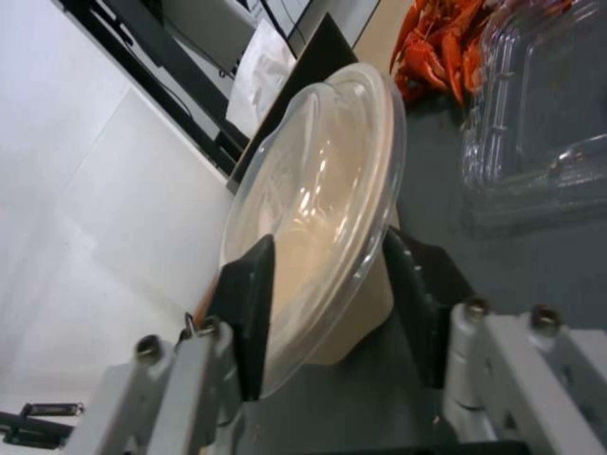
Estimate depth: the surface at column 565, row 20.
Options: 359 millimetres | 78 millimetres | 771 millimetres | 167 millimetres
167 millimetres
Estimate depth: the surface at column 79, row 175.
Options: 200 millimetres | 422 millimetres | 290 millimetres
422 millimetres
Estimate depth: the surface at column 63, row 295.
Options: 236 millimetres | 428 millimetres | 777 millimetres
428 millimetres
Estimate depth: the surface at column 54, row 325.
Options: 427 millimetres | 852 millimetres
427 millimetres
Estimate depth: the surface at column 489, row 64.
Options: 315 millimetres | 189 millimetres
189 millimetres
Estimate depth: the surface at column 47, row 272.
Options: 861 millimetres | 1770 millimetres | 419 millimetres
419 millimetres
